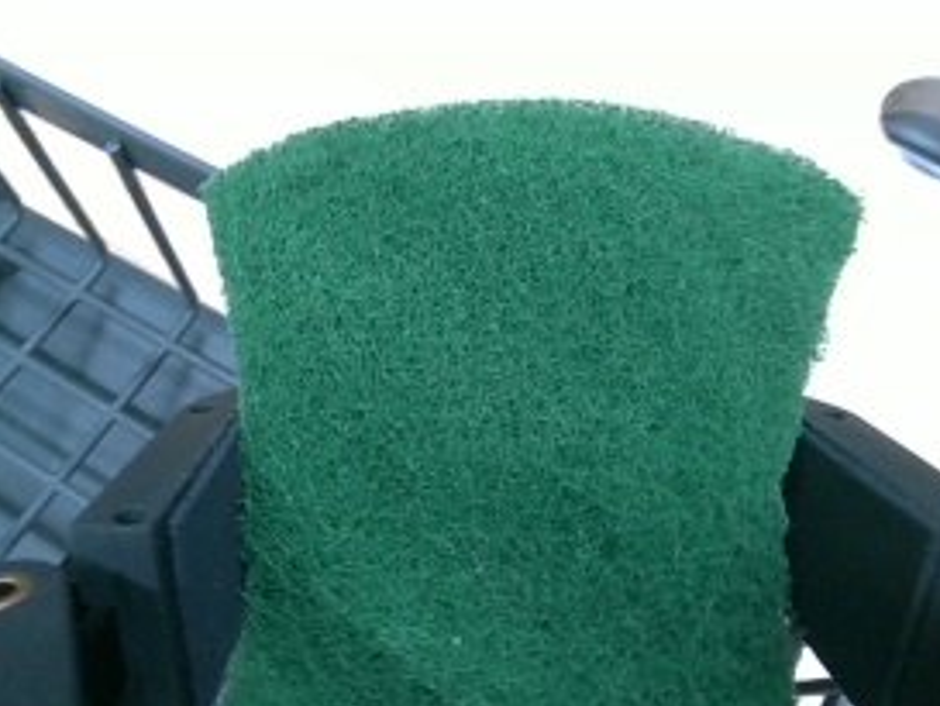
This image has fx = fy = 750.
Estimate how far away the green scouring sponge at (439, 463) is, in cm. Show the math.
Actual size ≈ 6.0 cm
Endpoints: (247, 457), (781, 475)
Size in the image = √((781 - 247)² + (475 - 457)²) = 534 px
Depth = focal length × actual size / size in the image = 750 × 6.0 / 534 = 8.4 cm
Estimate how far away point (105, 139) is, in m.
0.130
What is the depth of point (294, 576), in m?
0.083
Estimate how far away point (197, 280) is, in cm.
22.4
